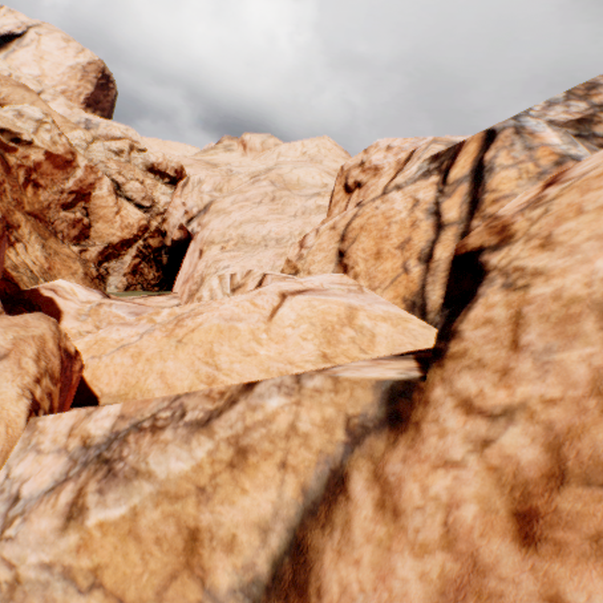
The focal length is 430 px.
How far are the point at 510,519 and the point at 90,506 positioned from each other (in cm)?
478

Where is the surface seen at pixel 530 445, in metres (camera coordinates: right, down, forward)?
(1.67, 1.04, 3.28)

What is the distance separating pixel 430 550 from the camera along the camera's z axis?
3390mm

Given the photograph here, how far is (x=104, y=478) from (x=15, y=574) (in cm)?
145

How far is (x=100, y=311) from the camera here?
17699 millimetres

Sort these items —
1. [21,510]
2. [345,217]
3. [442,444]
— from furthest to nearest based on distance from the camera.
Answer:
[345,217] → [21,510] → [442,444]

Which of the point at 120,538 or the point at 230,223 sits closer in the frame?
the point at 120,538

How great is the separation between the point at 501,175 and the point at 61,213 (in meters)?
23.3

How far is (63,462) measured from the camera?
6110 mm

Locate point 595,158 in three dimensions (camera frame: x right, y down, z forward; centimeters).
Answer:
(391, -193, 580)

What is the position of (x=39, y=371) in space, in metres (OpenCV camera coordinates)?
(-5.28, 1.38, 8.36)

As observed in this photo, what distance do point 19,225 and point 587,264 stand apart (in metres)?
23.9

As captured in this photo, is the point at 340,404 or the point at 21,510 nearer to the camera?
the point at 340,404

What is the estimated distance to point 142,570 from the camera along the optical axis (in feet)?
16.5

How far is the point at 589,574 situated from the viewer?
2.52 m

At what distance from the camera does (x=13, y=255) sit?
65.1ft

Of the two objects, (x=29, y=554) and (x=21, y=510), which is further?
(x=21, y=510)

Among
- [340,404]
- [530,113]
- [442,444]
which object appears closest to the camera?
[442,444]

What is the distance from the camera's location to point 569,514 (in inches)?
110

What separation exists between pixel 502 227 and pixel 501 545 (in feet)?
13.0

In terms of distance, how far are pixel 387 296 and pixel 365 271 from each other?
1.60 meters

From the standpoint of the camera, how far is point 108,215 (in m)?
26.3

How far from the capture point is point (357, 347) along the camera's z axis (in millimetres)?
10993
